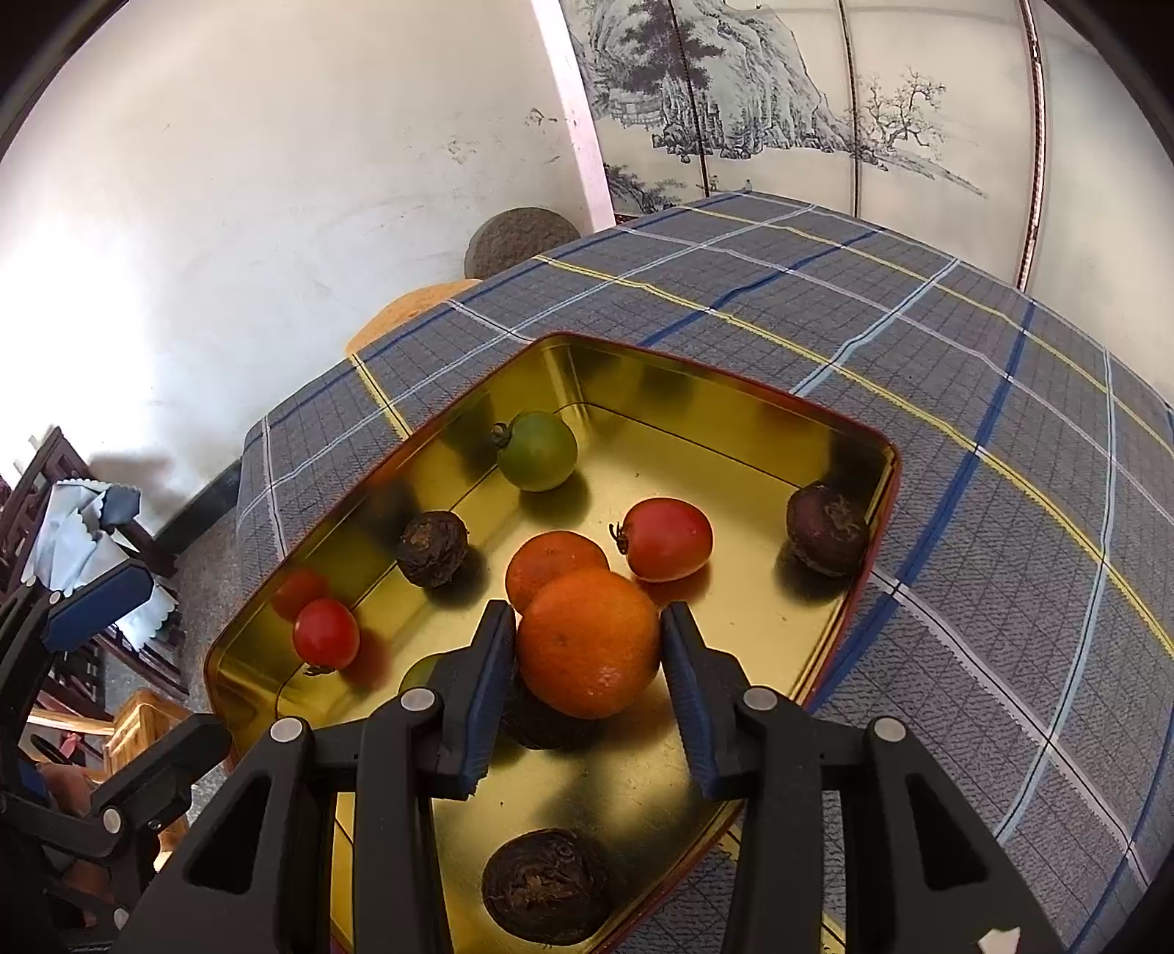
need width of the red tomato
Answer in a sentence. It measures about 32 millimetres.
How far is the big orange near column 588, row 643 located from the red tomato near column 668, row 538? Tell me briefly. Around 64 millimetres.
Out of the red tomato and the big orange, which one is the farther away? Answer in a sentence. The more distant is the red tomato.
